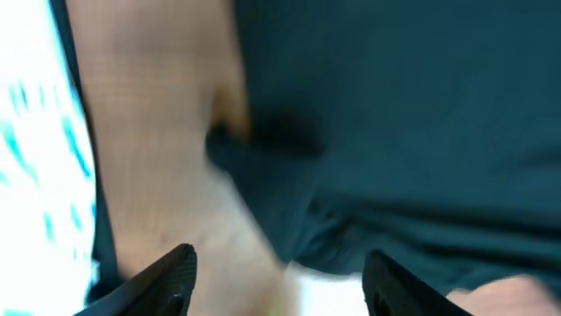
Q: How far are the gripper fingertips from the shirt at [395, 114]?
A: 6.5 inches
